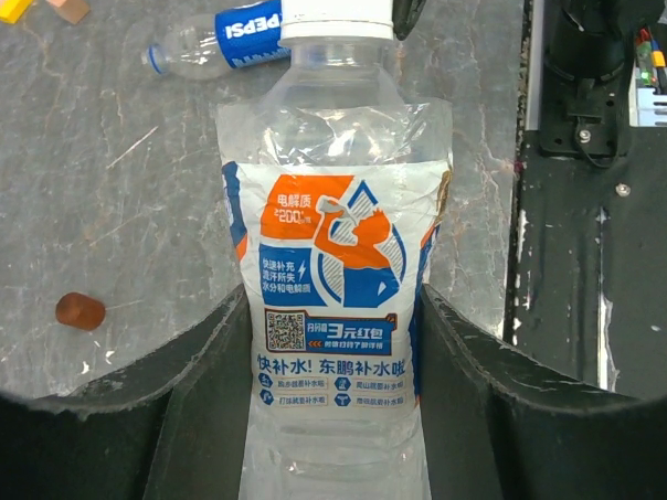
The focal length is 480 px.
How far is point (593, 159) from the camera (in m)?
0.390
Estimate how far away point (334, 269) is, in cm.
11.5
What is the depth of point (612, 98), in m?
0.402
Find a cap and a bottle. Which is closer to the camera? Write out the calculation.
Cap: at (337, 0), depth ≈ 11.5 cm
Bottle: at (220, 42), depth ≈ 46.8 cm
Depths: 11.5 < 46.8
Closer to the camera: cap
